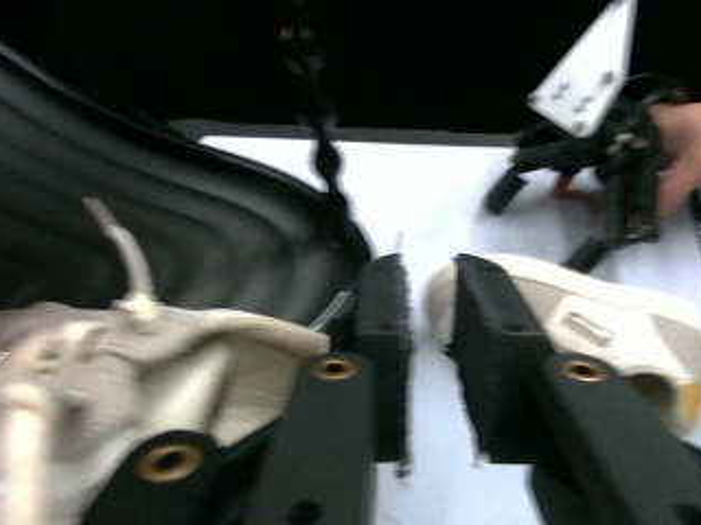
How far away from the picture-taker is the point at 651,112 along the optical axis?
28.9cm

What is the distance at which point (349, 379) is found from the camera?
0.227 ft

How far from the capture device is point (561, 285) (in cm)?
25.8

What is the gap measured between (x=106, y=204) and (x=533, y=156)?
30.3 centimetres

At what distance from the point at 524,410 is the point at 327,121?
171mm

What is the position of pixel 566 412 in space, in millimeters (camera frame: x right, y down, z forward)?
(29, 20, 61)

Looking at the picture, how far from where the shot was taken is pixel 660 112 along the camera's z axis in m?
0.320

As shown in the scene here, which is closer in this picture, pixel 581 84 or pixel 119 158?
pixel 119 158

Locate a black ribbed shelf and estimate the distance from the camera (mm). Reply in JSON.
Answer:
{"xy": [88, 187], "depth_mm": 243}

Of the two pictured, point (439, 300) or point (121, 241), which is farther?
point (439, 300)

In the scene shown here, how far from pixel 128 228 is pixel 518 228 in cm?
29.4

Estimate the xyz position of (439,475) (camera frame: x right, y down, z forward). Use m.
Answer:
(0.050, 0.121, 0.265)

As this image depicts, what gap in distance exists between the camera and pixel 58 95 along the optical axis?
25.6 cm

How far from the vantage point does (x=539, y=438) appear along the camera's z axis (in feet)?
0.243

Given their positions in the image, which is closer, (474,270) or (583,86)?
(474,270)

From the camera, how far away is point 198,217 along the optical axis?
0.252 meters

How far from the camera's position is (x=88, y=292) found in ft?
0.720
